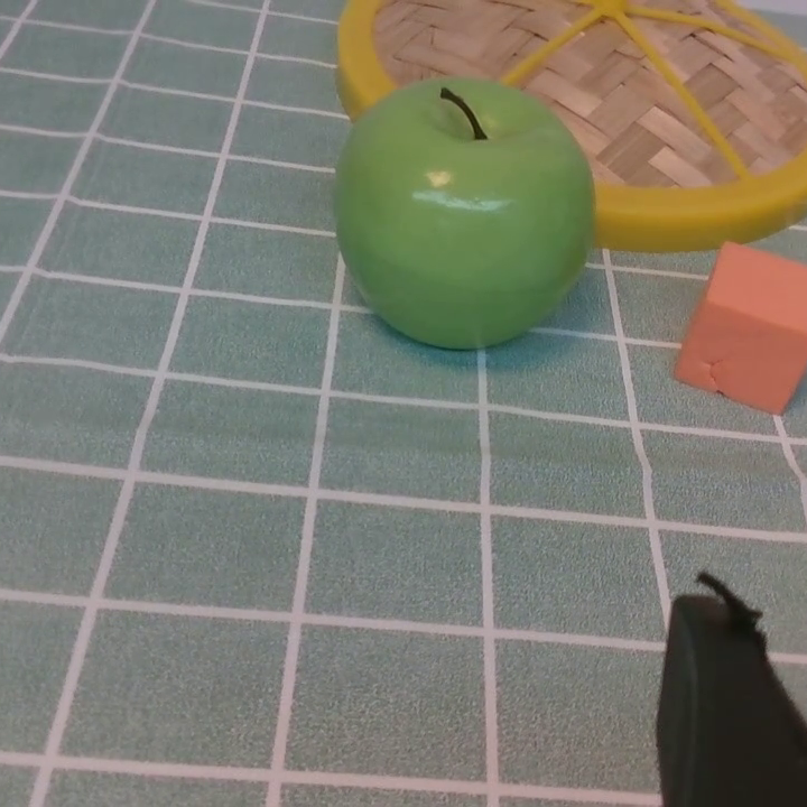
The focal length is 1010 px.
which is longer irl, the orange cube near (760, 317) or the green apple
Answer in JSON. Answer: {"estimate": "green apple"}
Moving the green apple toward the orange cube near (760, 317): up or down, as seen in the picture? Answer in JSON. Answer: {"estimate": "down"}
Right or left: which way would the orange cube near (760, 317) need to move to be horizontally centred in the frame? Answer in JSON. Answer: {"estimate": "left"}
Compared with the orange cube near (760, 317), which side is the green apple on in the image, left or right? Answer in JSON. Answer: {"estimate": "left"}
